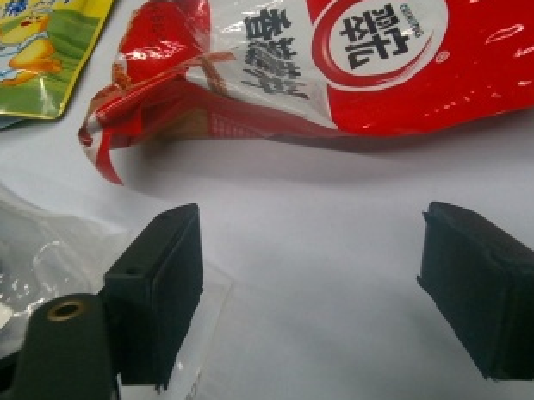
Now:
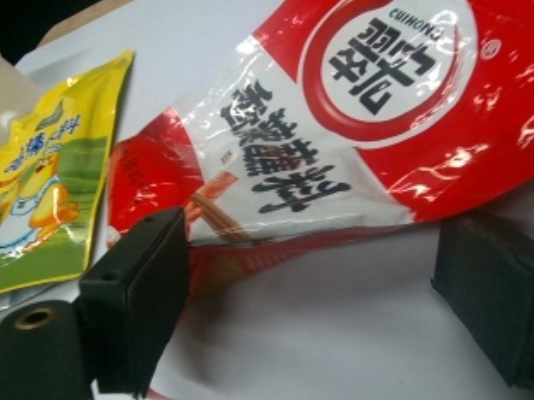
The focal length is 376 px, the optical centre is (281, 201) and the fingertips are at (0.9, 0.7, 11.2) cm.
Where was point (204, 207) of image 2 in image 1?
[205, 62]
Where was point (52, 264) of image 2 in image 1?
[28, 102]
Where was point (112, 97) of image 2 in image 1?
out of view
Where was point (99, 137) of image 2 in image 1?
[92, 16]
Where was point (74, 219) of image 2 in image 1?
[57, 73]
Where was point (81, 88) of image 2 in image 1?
out of view
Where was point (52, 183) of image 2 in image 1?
[39, 38]
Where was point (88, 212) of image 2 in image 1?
[71, 72]
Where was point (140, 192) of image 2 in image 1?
[156, 41]
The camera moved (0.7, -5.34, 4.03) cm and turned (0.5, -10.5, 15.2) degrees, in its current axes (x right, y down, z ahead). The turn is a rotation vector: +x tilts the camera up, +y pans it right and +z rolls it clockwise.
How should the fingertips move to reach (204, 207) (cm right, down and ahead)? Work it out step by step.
In image 1: (205, 62)
Lens distortion: small
With the camera's turn undone = (205, 62) rotated by (-0.5, 10.5, -15.2) degrees = (242, 85)
Parallax in y = 85 − 207 = -122 px
Pixels from centre = 85 − 201 = -116 px
Depth = (focal length × move down − pixels from centre × move ahead) / parallax = (376 × (-5.34) − (-116) × 4.03) / (-122) = (-2007.84 − (-467.48)) / (-122) = -1540.36 / (-122) = 12.6 cm
Right of the camera = (x − centre x) × depth / focal length = (204 − 281) × 12.6 / 376 = -2.6 cm
Down from the camera = (y − centre y) × depth / focal length = (207 − 201) × 12.6 / 376 = 0.2 cm
From the fingertips = (right, down, depth) − fingertips = (-2.6, 0.2, 12.6) − (0.9, 0.7, 11.2) = (-3.5, -0.5, 1.4) cm
Between the fingers? maybe
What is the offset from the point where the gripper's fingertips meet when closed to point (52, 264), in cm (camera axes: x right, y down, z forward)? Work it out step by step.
In image 1: (28, 102)
Lens distortion: small
With the camera's turn undone = (28, 102) rotated by (-0.5, 10.5, -15.2) degrees = (103, 169)
Parallax in y = 169 − 264 = -95 px
Pixels from centre = 169 − 201 = -32 px
Depth = (focal length × move down − pixels from centre × move ahead) / parallax = (376 × (-5.34) − (-32) × 4.03) / (-95) = (-2007.84 − (-128.96)) / (-95) = -1878.88 / (-95) = 19.8 cm
Right of the camera ≈ -12.2 cm
Down from the camera ≈ 3.4 cm
From the fingertips = (right, down, depth) − fingertips = (-12.2, 3.4, 19.8) − (0.9, 0.7, 11.2) = (-13.1, 2.7, 8.6) cm
Between the fingers? no
